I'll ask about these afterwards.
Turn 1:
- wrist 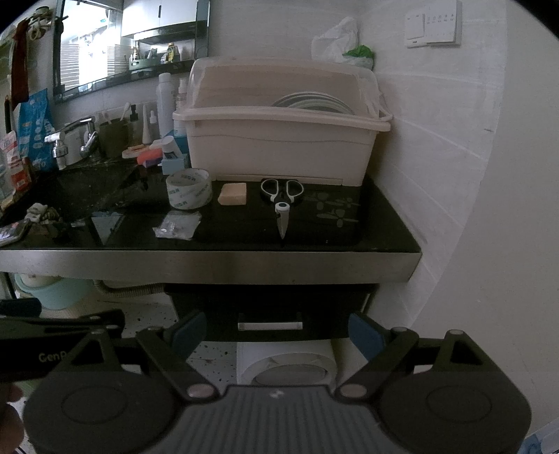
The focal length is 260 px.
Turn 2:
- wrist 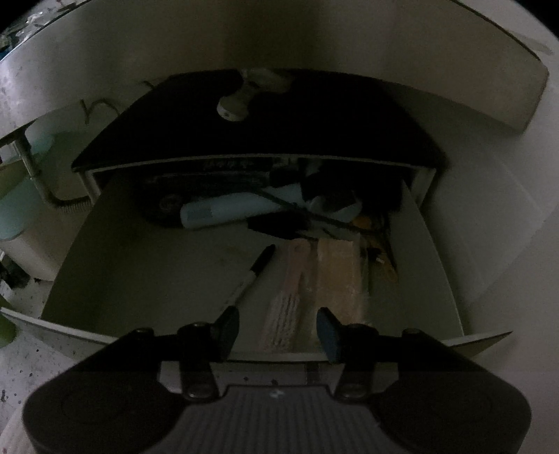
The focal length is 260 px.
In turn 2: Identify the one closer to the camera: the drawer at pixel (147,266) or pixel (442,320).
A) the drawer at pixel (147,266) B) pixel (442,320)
B) pixel (442,320)
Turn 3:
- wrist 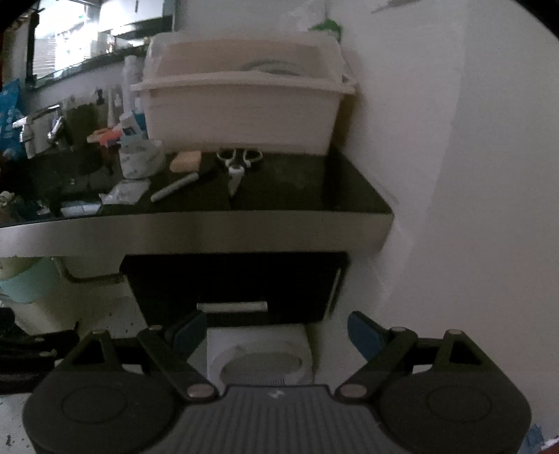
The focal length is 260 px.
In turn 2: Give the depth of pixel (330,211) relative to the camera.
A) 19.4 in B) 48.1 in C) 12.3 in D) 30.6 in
C) 12.3 in
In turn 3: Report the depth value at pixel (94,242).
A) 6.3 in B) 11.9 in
B) 11.9 in
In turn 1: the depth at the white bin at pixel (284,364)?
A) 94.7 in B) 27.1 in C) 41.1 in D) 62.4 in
B) 27.1 in
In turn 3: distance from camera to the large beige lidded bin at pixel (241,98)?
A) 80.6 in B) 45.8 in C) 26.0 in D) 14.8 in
D) 14.8 in
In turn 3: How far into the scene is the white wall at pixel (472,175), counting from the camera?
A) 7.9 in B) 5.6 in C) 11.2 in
A) 7.9 in
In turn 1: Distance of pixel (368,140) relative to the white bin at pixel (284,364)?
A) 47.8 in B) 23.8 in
B) 23.8 in
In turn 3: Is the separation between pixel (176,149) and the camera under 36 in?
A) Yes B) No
A) Yes
